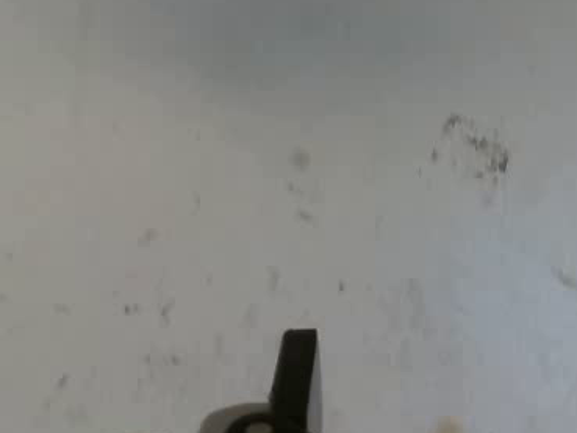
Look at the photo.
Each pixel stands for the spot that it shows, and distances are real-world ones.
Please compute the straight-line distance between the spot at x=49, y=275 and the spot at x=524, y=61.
22.7 cm

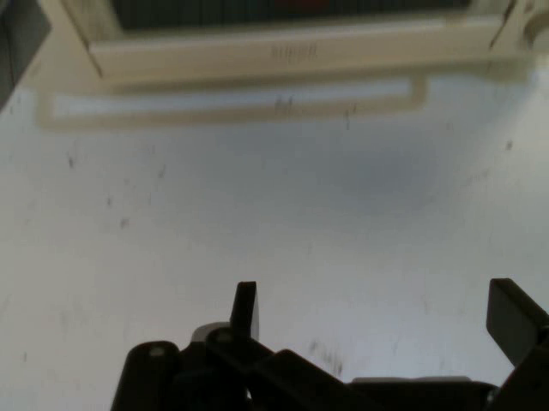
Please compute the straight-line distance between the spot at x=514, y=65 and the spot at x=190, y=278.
40.2 cm

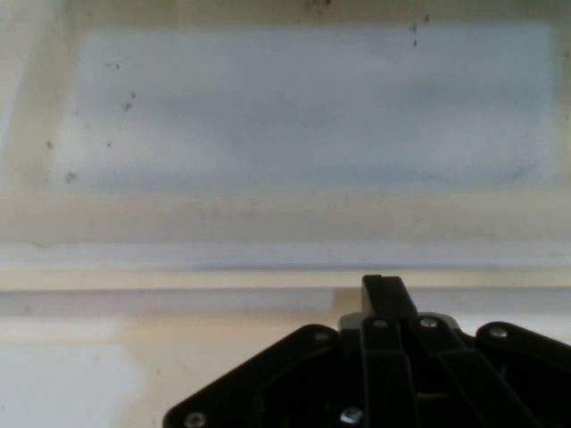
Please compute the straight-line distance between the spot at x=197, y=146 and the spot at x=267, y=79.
6.5 cm

